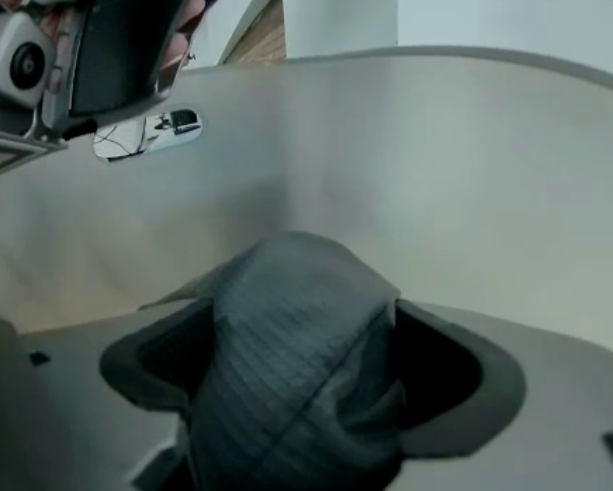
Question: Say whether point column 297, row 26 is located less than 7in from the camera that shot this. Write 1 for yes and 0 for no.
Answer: 0

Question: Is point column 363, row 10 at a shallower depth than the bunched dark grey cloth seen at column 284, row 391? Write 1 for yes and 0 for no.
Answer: 0

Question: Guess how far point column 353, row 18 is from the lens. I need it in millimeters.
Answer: 189mm

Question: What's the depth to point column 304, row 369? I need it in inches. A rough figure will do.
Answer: 3in

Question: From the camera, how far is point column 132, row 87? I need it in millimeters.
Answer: 60mm

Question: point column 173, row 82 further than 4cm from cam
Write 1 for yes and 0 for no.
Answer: 1

